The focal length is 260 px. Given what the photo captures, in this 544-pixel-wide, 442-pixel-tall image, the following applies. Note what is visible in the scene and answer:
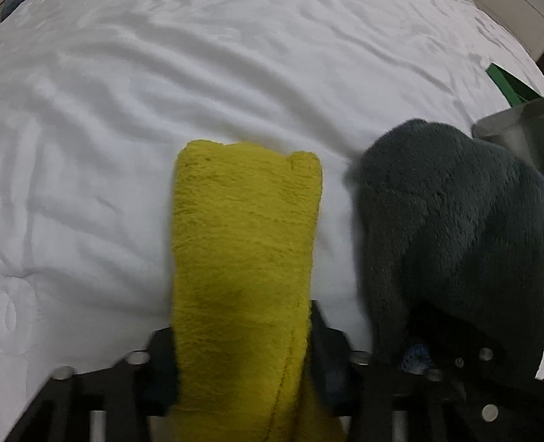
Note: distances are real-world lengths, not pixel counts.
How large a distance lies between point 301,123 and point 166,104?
2.99 inches

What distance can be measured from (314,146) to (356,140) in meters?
0.026

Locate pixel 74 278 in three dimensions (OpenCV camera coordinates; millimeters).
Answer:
(-89, 25, 93)

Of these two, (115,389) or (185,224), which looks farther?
(185,224)

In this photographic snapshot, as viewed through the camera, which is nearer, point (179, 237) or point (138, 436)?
point (138, 436)

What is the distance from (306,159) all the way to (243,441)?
11.3 centimetres

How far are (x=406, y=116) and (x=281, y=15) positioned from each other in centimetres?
13.8

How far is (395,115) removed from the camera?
14.9cm

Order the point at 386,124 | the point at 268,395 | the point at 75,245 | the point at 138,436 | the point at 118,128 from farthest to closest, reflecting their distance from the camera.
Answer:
the point at 386,124 → the point at 118,128 → the point at 75,245 → the point at 268,395 → the point at 138,436

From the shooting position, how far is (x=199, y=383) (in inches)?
2.87

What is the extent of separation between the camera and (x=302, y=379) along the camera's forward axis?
80mm

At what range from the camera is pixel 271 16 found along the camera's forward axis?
0.584ft

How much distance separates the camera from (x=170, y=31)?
15.8 cm

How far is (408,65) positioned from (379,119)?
3.73 inches

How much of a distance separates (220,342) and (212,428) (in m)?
0.032

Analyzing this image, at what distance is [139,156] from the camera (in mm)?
118

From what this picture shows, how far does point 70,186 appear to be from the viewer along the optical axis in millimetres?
107

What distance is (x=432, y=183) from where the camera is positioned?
9.3cm

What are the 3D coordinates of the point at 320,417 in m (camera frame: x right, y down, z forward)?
(0.018, 0.064, 0.068)

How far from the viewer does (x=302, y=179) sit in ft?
0.352

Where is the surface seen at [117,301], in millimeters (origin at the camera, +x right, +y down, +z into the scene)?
(-65, 34, 94)

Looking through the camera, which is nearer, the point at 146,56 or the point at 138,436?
the point at 138,436

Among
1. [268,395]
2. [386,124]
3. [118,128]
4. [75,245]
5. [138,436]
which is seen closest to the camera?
[138,436]
